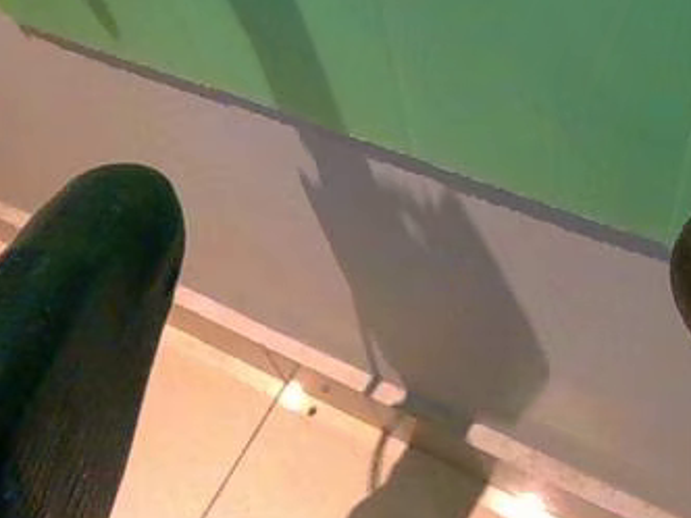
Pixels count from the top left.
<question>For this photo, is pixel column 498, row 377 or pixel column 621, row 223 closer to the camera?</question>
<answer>Pixel column 621, row 223</answer>
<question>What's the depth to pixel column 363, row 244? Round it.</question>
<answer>52 cm</answer>
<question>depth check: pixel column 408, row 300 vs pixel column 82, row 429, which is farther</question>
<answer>Pixel column 408, row 300</answer>
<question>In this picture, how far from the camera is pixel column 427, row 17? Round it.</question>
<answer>29 cm</answer>
